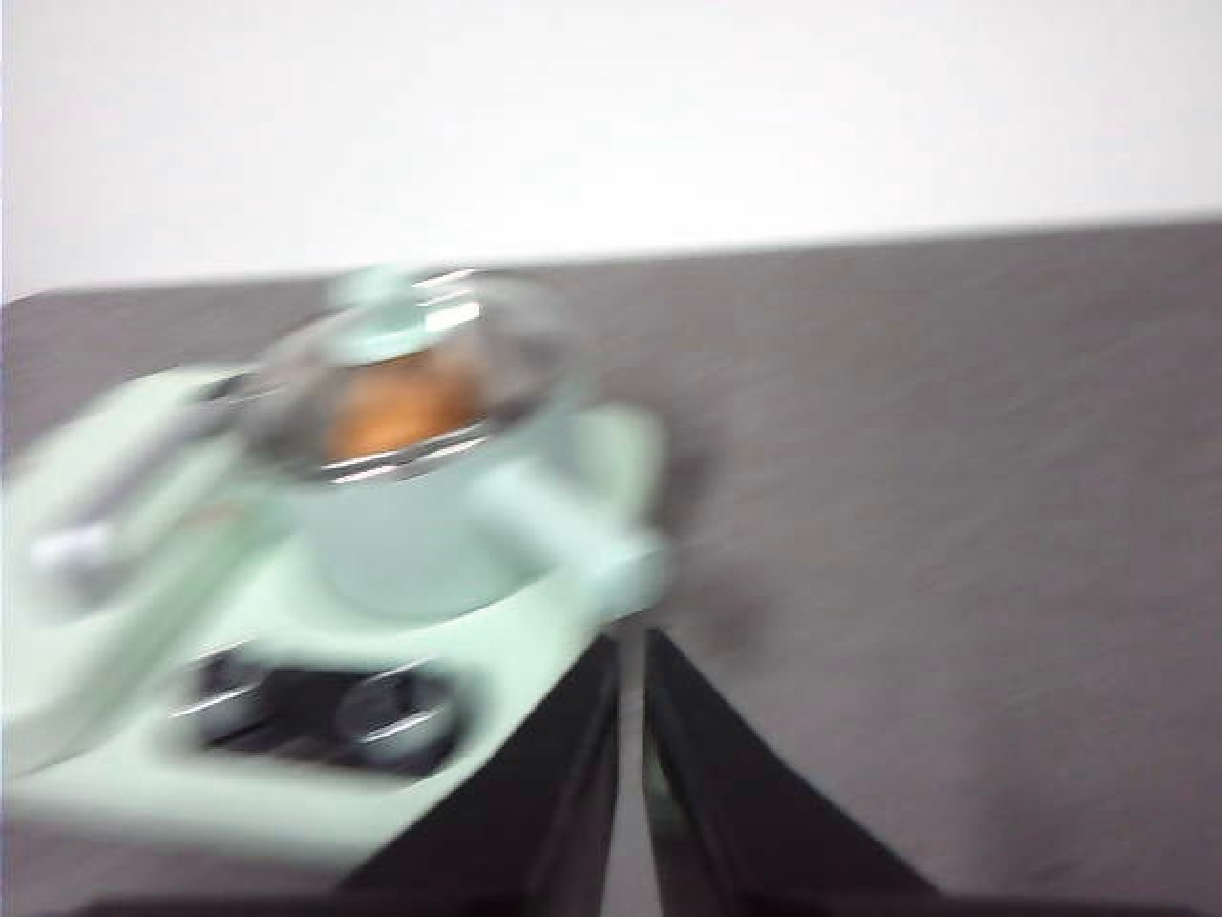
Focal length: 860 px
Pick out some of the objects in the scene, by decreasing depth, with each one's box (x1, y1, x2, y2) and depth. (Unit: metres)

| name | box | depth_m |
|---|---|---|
| orange toy food | [328, 352, 479, 460] | 0.379 |
| clear pot lid | [233, 267, 573, 483] | 0.379 |
| mint green toy stove | [4, 367, 664, 869] | 0.344 |

